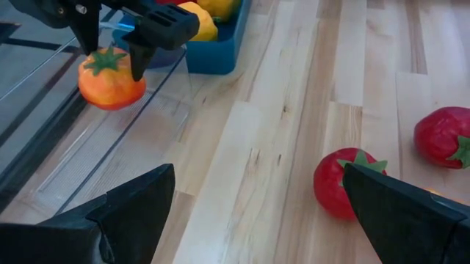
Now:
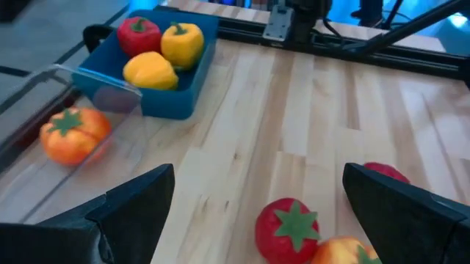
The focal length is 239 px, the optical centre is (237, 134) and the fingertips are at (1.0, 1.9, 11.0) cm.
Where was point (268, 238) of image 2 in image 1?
[330, 188]
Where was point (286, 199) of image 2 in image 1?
[347, 149]
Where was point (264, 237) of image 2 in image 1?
[324, 187]
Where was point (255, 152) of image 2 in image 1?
[305, 103]
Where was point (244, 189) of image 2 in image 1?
[297, 142]
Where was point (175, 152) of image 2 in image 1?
[220, 108]
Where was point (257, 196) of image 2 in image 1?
[311, 148]
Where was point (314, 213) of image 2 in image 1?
[384, 162]
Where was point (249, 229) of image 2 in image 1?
[306, 180]
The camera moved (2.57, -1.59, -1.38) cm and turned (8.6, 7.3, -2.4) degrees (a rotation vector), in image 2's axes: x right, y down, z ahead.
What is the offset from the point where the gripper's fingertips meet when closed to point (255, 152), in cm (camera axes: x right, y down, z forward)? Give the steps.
In image 1: (305, 103)
Lens distortion: small
Corrected for the turn = (305, 103) rotated by (-8.6, -7.3, 2.4) degrees = (273, 142)
Disparity in x = 273 - 255 = 18 px
Pixels from centre = 273 - 237 = 36 px
Depth = (focal length * move right - pixels from centre * move ahead) / disparity = (239 * 2.57 - 36 * (-1.38)) / 18 = (614.23 - (-49.68)) / 18 = 663.91 / 18 = 36.9 cm
Right of the camera = (x - centre x) * depth / focal length = (255 - 237) * 36.9 / 239 = 2.8 cm
Down from the camera = (y - centre y) * depth / focal length = (152 - 134) * 36.9 / 239 = 2.8 cm
Offset = (right, down, depth) - fingertips = (2.8, 2.8, 36.9) - (1.0, 1.9, 11.0) = (1.8, 0.9, 25.9) cm
Between the fingers? no
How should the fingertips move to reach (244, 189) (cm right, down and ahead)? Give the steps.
In image 1: (297, 142)
Lens distortion: small
Corrected for the turn = (297, 142) rotated by (-8.6, -7.3, 2.4) degrees = (265, 180)
Disparity in x = 265 - 244 = 21 px
Pixels from centre = 265 - 237 = 28 px
Depth = (focal length * move right - pixels from centre * move ahead) / disparity = (239 * 2.57 - 28 * (-1.38)) / 21 = (614.23 - (-38.64)) / 21 = 652.87 / 21 = 31.1 cm
Right of the camera = (x - centre x) * depth / focal length = (244 - 237) * 31.1 / 239 = 0.9 cm
Down from the camera = (y - centre y) * depth / focal length = (189 - 134) * 31.1 / 239 = 7.2 cm
Offset = (right, down, depth) - fingertips = (0.9, 7.2, 31.1) - (1.0, 1.9, 11.0) = (-0.1, 5.3, 20.1) cm
Between the fingers? no
